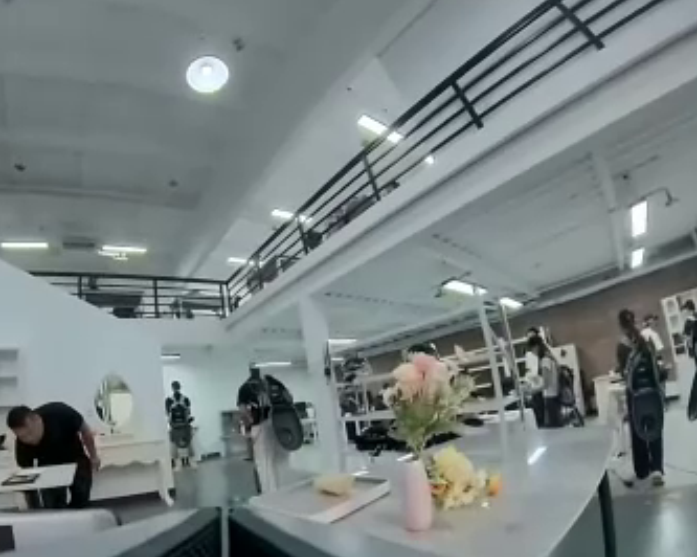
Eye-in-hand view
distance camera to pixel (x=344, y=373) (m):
3.65
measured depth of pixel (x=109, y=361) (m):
2.81
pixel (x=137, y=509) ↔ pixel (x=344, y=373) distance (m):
2.74
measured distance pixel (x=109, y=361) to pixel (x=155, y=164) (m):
3.46
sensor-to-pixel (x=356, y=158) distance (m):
3.81
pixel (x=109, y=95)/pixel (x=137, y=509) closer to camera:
pixel (x=137, y=509)
